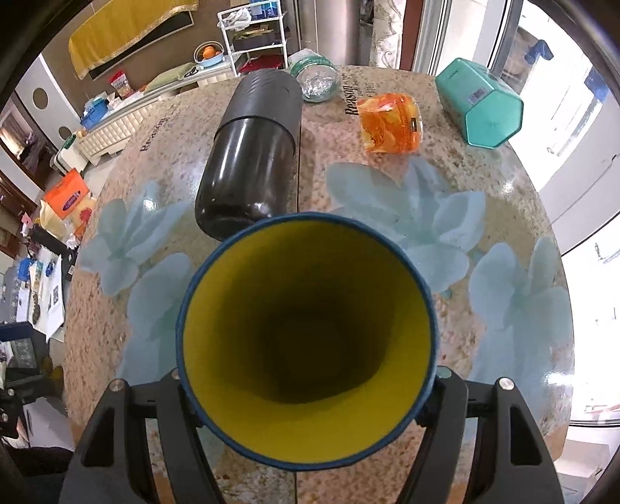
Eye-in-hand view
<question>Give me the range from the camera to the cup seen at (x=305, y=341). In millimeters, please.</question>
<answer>151</answer>
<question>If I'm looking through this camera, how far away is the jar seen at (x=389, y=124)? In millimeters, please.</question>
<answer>181</answer>
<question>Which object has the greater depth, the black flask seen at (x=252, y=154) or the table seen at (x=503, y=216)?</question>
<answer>table</answer>
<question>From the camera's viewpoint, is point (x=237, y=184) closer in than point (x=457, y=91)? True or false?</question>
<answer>True</answer>
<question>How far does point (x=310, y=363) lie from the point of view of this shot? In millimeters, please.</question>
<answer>146</answer>
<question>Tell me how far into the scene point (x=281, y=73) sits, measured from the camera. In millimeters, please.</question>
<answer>186</answer>
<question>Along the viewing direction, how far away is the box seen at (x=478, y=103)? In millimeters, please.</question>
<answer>170</answer>
